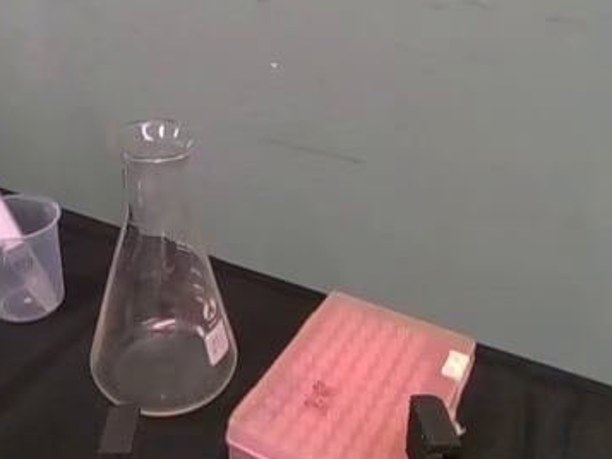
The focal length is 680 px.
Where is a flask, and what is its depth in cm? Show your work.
Position in the image: (163, 280)
Opposite edges: (164, 120), (164, 415)
Size in pixels = 415 - 120 = 295 px
Physical size: about 16.0 cm
Depth = focal length * physical size / size in pixels = 680 * 16.0 / 295 = 36.9 cm
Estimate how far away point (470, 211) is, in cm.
67.4
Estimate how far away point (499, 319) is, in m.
0.71
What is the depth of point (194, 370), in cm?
36.5
